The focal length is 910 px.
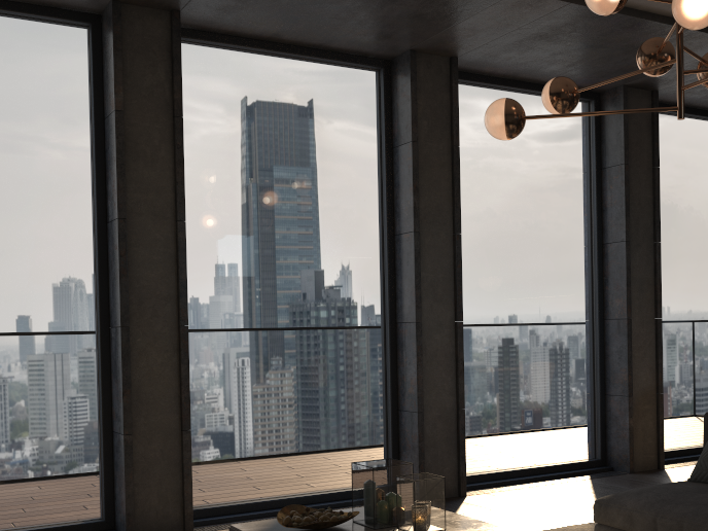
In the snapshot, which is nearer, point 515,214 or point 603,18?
point 603,18

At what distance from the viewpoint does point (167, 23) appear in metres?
5.43

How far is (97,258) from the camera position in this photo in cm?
537

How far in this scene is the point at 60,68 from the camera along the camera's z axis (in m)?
5.40

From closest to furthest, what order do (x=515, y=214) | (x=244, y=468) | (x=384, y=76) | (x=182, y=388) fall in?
(x=182, y=388) → (x=244, y=468) → (x=384, y=76) → (x=515, y=214)

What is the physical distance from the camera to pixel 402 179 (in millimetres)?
6191

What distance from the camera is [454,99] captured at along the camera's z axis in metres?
6.28

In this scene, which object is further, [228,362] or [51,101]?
[228,362]

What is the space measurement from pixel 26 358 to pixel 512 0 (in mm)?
3394

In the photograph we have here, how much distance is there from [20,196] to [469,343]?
3133 millimetres

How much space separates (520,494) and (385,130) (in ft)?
8.75

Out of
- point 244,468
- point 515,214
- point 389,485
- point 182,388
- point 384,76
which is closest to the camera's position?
point 389,485

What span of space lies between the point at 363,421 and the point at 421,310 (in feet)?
2.80

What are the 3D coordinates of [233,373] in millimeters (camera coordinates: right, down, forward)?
(-754, 676, 5720)

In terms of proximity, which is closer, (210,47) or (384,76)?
(210,47)

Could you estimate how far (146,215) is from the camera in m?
5.28

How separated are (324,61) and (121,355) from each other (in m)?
2.39

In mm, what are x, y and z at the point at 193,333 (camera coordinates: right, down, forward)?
(-975, 423, 5628)

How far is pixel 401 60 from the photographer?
20.4 feet

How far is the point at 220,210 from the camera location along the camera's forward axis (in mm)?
5768

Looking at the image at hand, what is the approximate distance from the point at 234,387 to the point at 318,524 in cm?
219

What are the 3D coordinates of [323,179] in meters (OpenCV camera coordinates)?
(-0.20, -0.56, 6.11)

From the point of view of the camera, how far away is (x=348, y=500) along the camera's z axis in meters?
5.92
